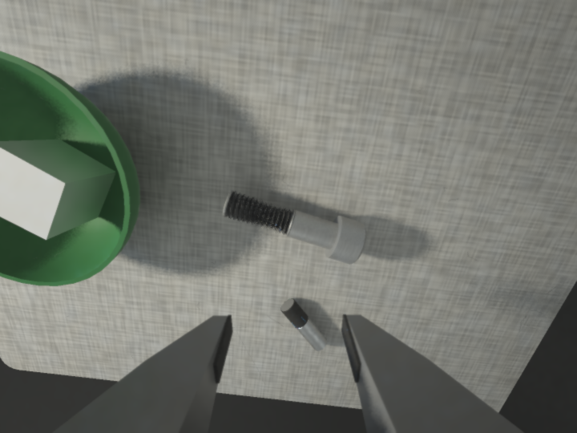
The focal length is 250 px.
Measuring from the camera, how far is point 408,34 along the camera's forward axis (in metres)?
0.147

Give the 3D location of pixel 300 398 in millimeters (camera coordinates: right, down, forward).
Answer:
(13, 184, 250)

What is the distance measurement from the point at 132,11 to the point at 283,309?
0.225 metres

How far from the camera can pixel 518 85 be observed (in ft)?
0.505

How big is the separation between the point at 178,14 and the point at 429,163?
7.31 inches

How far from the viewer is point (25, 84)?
0.144m

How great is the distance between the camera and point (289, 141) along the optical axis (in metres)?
0.169

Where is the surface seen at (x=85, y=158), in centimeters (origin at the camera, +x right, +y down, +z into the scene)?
(-13.8, -3.9, 16.7)

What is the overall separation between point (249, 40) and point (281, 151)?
0.069 m

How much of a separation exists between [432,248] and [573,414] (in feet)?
0.824

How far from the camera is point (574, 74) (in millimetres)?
151

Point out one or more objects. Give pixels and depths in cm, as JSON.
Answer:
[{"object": "bolt", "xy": [302, 226], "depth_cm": 16.2}, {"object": "cube", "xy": [50, 186], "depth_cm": 13.6}, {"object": "bowl", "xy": [66, 123], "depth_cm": 16.5}, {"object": "battery", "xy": [304, 324], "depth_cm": 20.2}]

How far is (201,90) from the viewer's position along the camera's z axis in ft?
0.525

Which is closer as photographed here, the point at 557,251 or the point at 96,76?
the point at 96,76

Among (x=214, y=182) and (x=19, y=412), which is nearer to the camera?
(x=214, y=182)

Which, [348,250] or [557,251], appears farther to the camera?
[557,251]

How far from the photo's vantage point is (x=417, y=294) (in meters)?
0.206

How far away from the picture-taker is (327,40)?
5.87 inches
